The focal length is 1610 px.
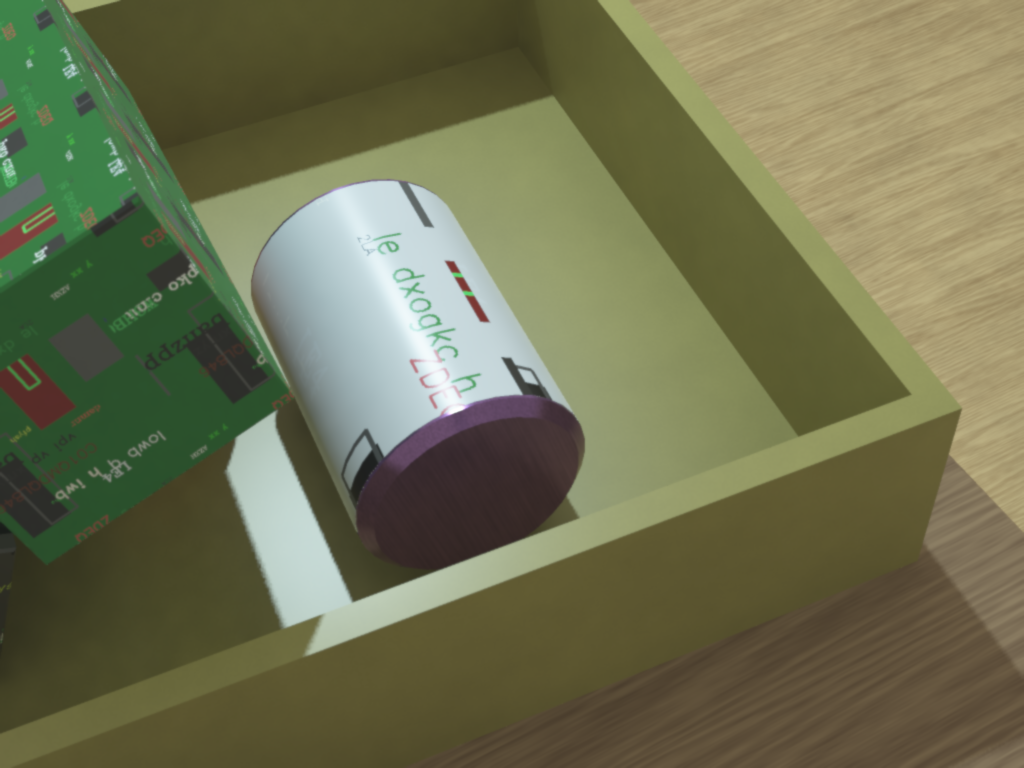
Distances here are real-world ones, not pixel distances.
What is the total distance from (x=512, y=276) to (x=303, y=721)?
217 mm

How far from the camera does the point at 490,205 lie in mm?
617

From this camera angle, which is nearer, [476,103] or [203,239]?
[203,239]

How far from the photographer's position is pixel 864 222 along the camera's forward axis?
1674 mm

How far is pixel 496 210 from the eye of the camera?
61.5 cm

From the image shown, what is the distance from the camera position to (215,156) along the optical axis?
25.16 inches

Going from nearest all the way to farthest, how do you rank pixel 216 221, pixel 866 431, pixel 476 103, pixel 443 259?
pixel 866 431
pixel 443 259
pixel 216 221
pixel 476 103

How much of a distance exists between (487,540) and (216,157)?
0.225m

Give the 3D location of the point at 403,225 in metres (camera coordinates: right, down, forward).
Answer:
(-0.034, -0.050, 0.506)

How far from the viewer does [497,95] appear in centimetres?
66.0

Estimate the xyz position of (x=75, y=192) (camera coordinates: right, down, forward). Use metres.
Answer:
(-0.102, -0.045, 0.376)

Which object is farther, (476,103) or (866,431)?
(476,103)

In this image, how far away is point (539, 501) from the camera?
495 mm

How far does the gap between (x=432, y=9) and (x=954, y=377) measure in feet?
3.293

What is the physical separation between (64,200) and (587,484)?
21.4cm

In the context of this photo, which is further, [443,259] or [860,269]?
[860,269]

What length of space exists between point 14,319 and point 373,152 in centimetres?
28.9

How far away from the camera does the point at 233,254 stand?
23.72 inches

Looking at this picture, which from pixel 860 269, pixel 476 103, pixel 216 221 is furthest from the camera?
pixel 860 269

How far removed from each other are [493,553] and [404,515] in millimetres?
55

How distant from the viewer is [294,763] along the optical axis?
17.31 inches

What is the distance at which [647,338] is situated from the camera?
22.44 inches

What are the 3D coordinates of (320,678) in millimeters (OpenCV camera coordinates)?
(-49, 76, 415)
